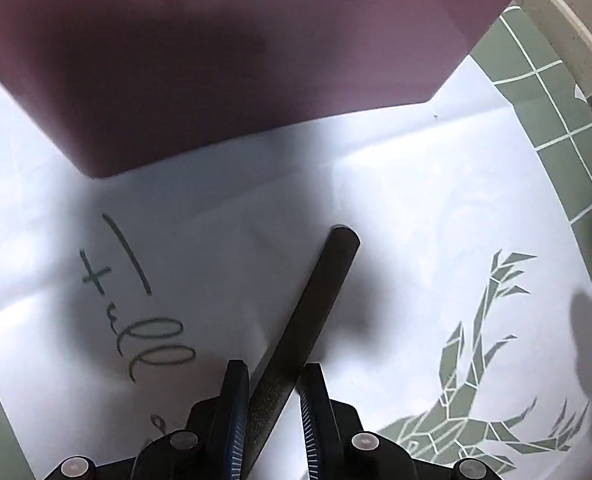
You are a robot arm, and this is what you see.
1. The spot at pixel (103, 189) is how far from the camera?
12.9 centimeters.
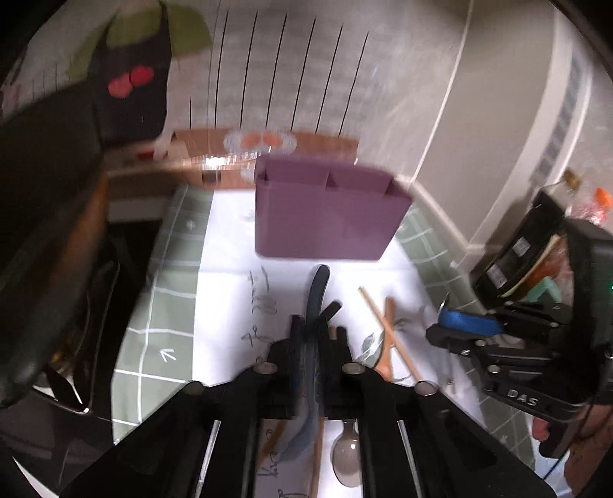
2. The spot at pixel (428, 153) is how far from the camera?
39.2 centimeters.
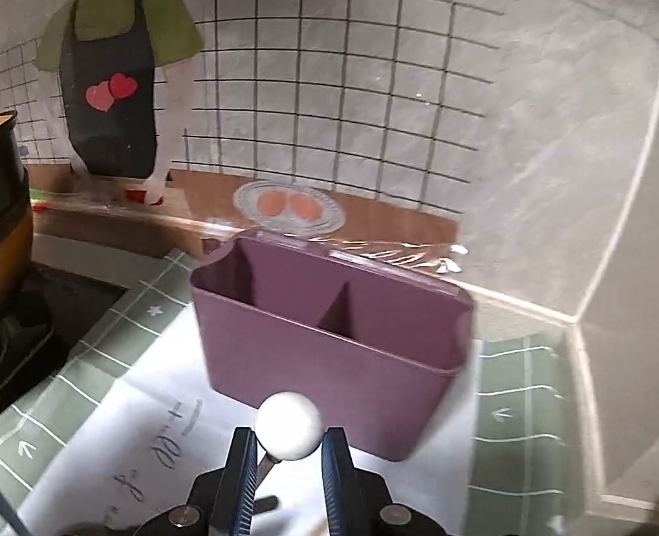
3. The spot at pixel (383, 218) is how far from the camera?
37.5 centimeters.
